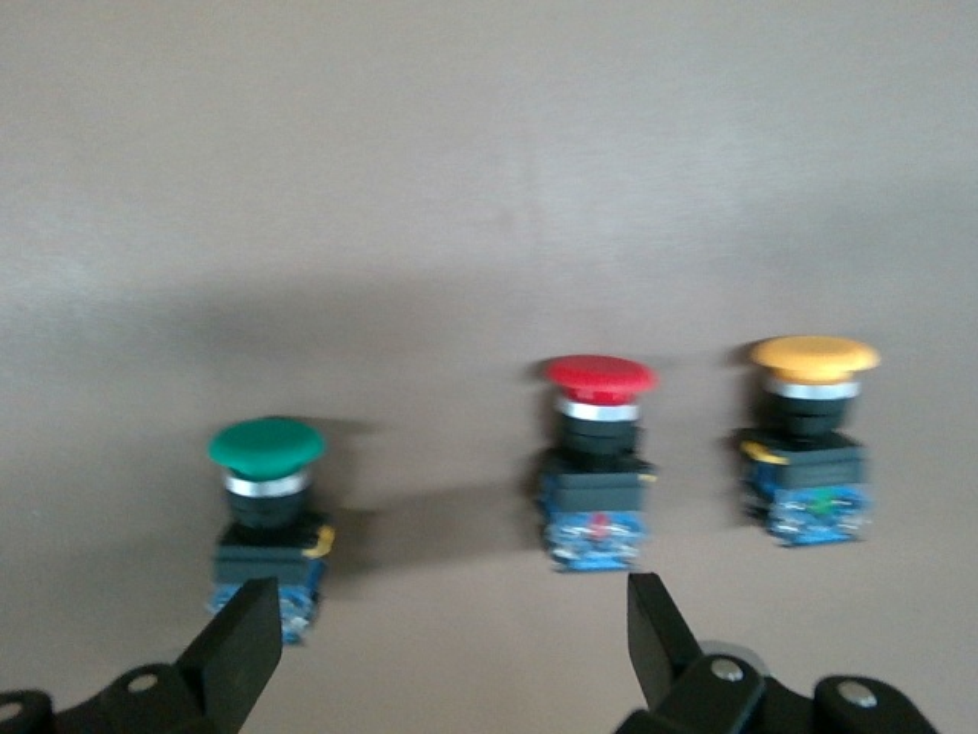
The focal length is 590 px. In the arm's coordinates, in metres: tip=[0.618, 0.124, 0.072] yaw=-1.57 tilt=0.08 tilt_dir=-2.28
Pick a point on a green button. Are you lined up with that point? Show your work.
Green button: pixel (263, 450)
Going straight down, the gripper lands at: (452, 487)
Gap right in the picture ≈ -0.065 m
Gap up in the picture ≈ 0.026 m
Picture right, in the arm's axes = (cos(yaw), sin(yaw)) = (cos(-1.57), sin(-1.57)) = (0.001, -1.000)
Picture up, in the arm's axes = (-sin(yaw), cos(yaw)) = (1.000, 0.001)
Move = gap right × picture right + gap up × picture up = -0.065 × (0.001, -1.000) + 0.026 × (1.000, 0.001) = (0.026, 0.065) m
New position = tip + move = (0.618, 0.124) + (0.026, 0.065) = (0.644, 0.189) m
Distance to move = √(0.026² + 0.065²) = 0.070 m
Lined up (within 0.02 m)? 0.070 ≥ 0.02, so no
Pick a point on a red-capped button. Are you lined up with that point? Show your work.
Red-capped button: pixel (589, 378)
Going straight down, the gripper lands at: (452, 487)
Gap right in the picture ≈ 0.048 m
Gap up in the picture ≈ 0.049 m
Picture right, in the arm's axes = (cos(yaw), sin(yaw)) = (cos(-1.57), sin(-1.57)) = (0.001, -1.000)
Picture up, in the arm's axes = (-sin(yaw), cos(yaw)) = (1.000, 0.001)
Move = gap right × picture right + gap up × picture up = 0.048 × (0.001, -1.000) + 0.049 × (1.000, 0.001) = (0.049, -0.048) m
New position = tip + move = (0.618, 0.124) + (0.049, -0.048) = (0.667, 0.076) m
Distance to move = √(0.049² + (-0.048)²) = 0.069 m
Lined up (within 0.02 m)? 0.069 ≥ 0.02, so no
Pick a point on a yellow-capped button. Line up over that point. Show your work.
Yellow-capped button: pixel (803, 360)
Going straight down, the gripper lands at: (452, 487)
Gap right in the picture ≈ 0.128 m
Gap up in the picture ≈ 0.053 m
Picture right, in the arm's axes = (cos(yaw), sin(yaw)) = (cos(-1.57), sin(-1.57)) = (0.001, -1.000)
Picture up, in the arm's axes = (-sin(yaw), cos(yaw)) = (1.000, 0.001)
Move = gap right × picture right + gap up × picture up = 0.128 × (0.001, -1.000) + 0.053 × (1.000, 0.001) = (0.053, -0.128) m
New position = tip + move = (0.618, 0.124) + (0.053, -0.128) = (0.671, -0.004) m
Distance to move = √(0.053² + (-0.128)²) = 0.139 m
Lined up to begin with (within 0.02 m)? 0.139 ≥ 0.02, so no
